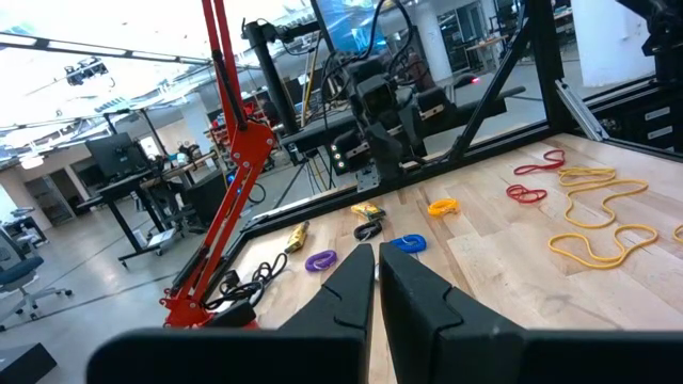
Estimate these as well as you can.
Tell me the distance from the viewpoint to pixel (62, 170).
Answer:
17.2 feet
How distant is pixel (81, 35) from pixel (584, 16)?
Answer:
20.1 feet
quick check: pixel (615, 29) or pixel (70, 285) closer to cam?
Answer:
pixel (615, 29)
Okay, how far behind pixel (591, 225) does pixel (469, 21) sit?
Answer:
14.5 feet
